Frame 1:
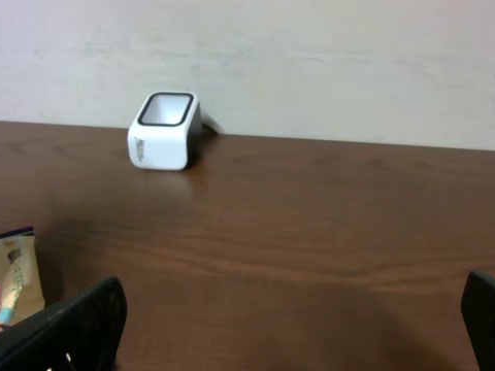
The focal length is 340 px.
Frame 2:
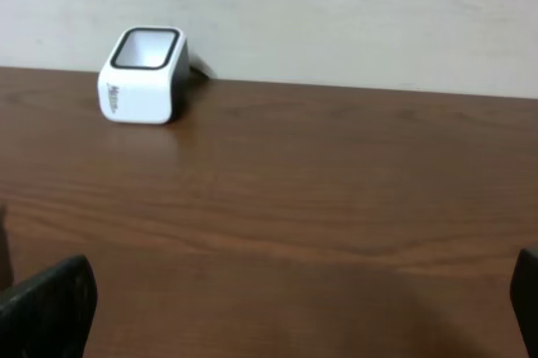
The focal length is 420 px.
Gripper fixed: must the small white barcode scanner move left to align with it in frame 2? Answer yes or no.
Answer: no
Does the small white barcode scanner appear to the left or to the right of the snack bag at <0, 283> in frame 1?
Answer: right
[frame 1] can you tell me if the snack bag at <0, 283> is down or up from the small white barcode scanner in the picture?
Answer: down
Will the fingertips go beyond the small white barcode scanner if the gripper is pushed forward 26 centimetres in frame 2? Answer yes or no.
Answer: no
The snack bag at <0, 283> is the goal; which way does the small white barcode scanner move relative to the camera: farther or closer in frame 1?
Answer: closer
